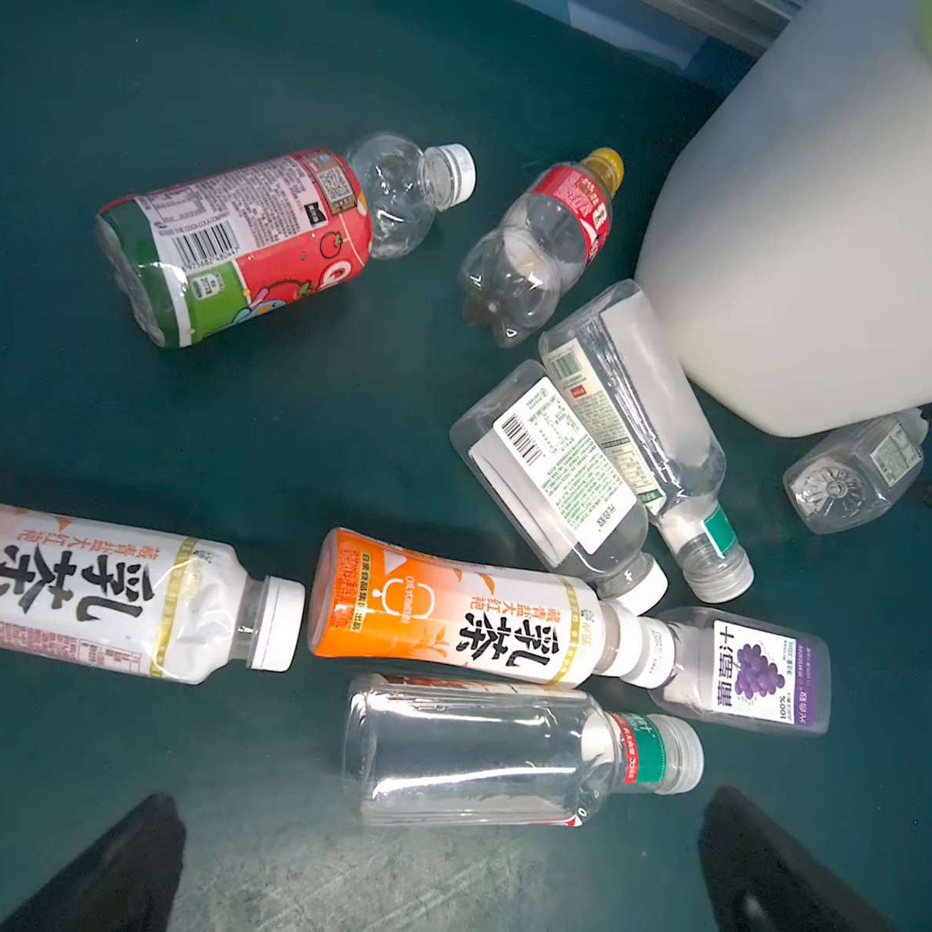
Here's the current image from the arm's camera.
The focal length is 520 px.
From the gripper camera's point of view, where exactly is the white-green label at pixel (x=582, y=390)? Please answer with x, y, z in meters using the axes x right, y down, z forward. (0.085, -0.064, 0.315)
